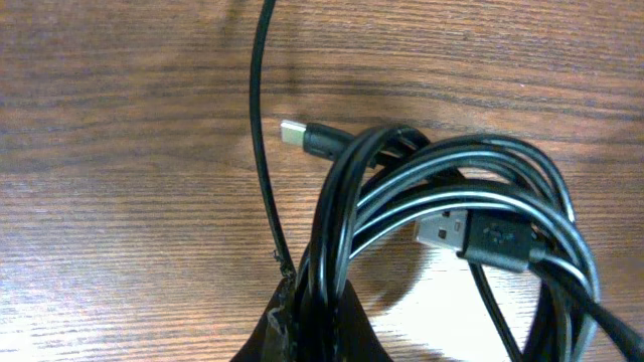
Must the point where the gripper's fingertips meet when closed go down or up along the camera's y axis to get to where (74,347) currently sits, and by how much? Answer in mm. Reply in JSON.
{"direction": "down", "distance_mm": 26}

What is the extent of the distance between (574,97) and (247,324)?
6.52 inches

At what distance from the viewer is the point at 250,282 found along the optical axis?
0.409 ft

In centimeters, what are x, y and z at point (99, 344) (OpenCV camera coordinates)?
(-8.2, 6.0, 11.8)

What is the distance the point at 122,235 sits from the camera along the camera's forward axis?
0.380 feet

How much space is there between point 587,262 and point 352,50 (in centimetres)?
10.7

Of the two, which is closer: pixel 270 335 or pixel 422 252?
pixel 270 335

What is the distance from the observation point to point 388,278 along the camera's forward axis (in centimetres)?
13.3

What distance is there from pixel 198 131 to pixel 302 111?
3.8 centimetres

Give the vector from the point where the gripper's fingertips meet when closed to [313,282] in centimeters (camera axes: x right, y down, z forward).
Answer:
(-0.1, -0.8, -1.3)

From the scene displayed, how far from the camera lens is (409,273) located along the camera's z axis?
0.13 m

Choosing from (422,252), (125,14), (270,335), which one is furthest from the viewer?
(422,252)

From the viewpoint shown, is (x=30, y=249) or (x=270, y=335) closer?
(x=270, y=335)

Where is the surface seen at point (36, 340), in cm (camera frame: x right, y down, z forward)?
(-10.1, 5.6, 11.5)

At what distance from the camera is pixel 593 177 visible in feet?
0.47

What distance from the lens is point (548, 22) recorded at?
134 mm

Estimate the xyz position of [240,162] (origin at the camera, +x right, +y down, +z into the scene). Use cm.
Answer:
(-3.0, -0.7, 12.0)

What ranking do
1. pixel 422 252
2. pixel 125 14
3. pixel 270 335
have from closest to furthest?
pixel 270 335, pixel 125 14, pixel 422 252

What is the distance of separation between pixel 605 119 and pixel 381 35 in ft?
0.35

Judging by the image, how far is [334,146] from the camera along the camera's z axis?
0.380 feet

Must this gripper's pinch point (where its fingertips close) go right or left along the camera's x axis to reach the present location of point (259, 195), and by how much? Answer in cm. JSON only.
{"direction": "left", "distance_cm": 2.3}

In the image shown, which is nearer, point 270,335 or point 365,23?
point 270,335

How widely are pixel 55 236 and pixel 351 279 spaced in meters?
0.11

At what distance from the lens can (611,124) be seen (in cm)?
14.3

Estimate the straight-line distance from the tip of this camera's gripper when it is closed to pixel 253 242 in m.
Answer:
0.04

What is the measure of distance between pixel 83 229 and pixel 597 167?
21.0 cm

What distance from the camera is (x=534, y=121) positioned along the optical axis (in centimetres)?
13.7
